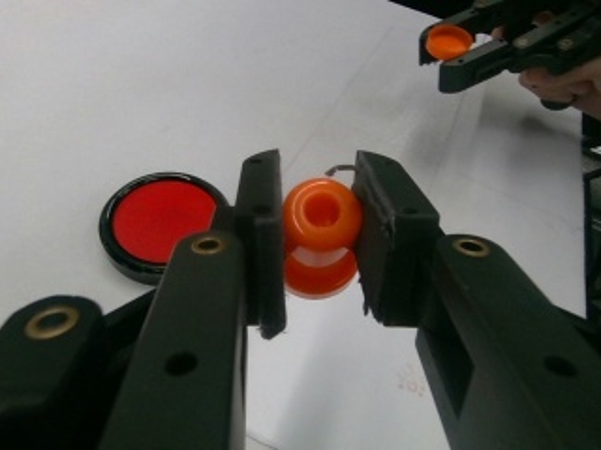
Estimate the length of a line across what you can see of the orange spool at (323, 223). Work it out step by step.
True size ≈ 3.0 cm
Endpoints: (323, 179), (323, 297)
Size in pixels = 297 - 179 = 118 px
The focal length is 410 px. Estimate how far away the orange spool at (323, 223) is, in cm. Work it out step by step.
Depth = focal length * true size / size in pixels = 410 * 3.0 / 118 = 10.4 cm
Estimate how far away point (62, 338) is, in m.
0.055
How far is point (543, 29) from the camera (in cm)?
23.9
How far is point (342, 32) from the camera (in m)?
0.400
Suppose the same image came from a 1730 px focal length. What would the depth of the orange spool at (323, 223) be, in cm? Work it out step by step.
Depth = focal length * true size / size in pixels = 1730 * 3.0 / 118 = 44.0 cm
